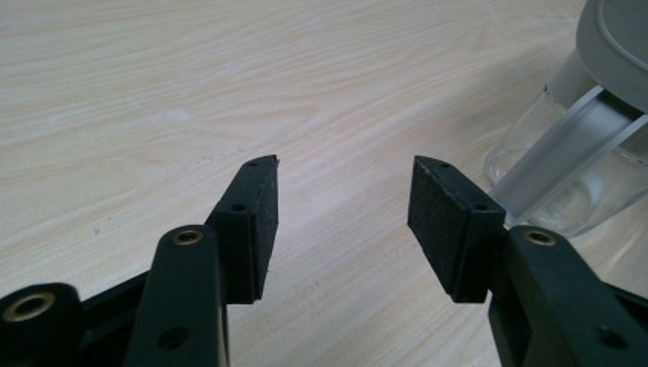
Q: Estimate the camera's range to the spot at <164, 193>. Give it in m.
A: 0.179 meters
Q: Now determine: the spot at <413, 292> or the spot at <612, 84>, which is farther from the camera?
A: The spot at <413, 292>
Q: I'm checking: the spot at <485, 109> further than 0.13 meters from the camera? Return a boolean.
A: True
